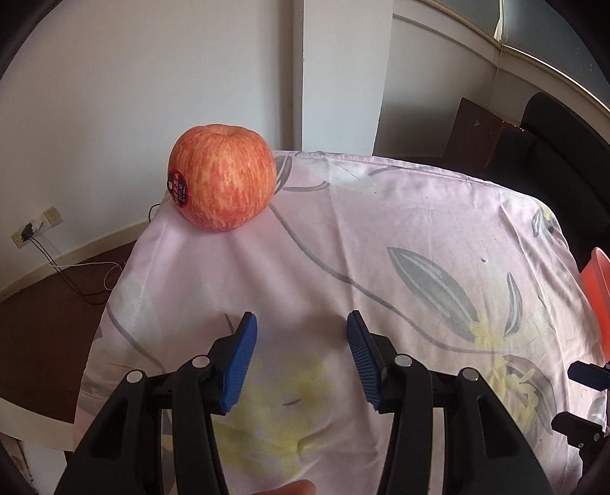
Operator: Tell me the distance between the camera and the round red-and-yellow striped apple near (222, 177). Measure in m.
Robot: 0.130
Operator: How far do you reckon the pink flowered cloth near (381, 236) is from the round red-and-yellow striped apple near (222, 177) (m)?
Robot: 0.120
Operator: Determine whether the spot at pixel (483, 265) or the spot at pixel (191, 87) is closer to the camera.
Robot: spot at pixel (483, 265)
